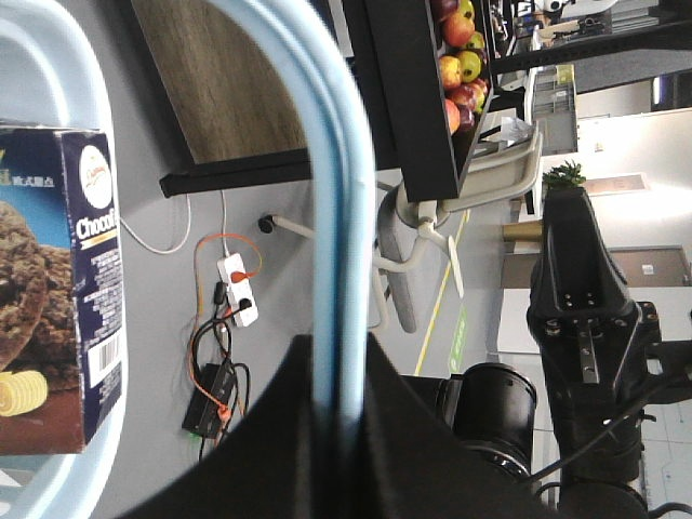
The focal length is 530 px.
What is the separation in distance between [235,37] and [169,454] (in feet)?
3.390

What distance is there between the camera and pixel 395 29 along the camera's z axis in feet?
3.114

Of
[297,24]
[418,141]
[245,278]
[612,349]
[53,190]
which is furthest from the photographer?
[245,278]

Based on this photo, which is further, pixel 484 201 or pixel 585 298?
pixel 484 201

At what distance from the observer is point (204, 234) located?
152.3 centimetres

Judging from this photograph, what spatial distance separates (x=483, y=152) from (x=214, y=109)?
849 millimetres

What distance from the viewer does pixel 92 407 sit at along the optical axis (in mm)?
210

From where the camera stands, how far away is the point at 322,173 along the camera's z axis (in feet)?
0.282

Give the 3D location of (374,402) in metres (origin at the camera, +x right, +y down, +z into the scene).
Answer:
(0.007, 0.027, 0.087)

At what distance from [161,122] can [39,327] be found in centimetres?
123.9

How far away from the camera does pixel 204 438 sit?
1.439 m

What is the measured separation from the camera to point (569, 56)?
1.546 m

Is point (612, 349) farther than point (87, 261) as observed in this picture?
Yes

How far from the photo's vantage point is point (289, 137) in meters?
1.206

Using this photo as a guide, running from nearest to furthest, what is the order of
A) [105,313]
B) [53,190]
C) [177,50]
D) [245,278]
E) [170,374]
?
1. [53,190]
2. [105,313]
3. [177,50]
4. [170,374]
5. [245,278]

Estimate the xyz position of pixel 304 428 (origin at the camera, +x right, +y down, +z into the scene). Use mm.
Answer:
(-4, 29, 79)

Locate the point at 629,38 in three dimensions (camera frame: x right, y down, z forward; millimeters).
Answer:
(787, -526, 1429)

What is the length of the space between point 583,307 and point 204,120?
1.078 metres

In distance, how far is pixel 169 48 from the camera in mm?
1188

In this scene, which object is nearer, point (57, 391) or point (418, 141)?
point (57, 391)

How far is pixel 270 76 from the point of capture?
1151mm

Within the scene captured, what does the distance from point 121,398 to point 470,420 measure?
28.4 cm

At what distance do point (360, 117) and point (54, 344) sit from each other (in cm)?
16.9
